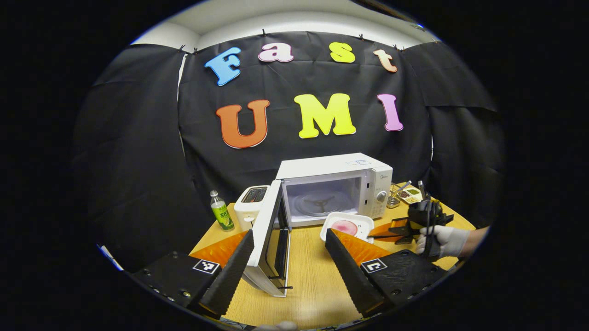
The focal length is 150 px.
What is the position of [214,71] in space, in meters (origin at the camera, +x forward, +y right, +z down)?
(0.639, -0.498, -0.692)

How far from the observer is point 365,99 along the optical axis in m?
0.753

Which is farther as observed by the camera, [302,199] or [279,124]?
[279,124]

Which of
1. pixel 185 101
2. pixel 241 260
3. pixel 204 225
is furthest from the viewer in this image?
pixel 204 225

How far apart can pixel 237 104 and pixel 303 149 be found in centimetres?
48.6

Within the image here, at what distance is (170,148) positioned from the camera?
0.593 meters

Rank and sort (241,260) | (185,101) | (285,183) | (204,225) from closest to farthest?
(241,260), (285,183), (185,101), (204,225)

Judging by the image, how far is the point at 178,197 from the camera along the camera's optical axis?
0.630 meters

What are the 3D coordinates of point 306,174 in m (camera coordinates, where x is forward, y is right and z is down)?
(0.450, 0.040, 0.024)

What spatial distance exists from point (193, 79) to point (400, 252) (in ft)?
3.784

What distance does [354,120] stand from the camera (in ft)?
2.587

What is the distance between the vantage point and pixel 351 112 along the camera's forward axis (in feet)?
2.554

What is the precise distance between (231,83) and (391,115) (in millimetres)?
1031

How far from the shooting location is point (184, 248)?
57.8cm

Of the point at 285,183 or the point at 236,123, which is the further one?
the point at 236,123

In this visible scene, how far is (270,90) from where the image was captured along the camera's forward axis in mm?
730

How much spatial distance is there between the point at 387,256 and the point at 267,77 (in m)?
0.950

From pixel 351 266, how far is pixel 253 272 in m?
0.146

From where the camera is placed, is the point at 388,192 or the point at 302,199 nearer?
the point at 388,192

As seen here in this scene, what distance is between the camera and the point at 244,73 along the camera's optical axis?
0.679 metres

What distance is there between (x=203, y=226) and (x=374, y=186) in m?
0.987

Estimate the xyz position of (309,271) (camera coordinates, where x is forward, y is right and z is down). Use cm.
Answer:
(31.0, 4.6, 32.6)

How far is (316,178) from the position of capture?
1.447 feet
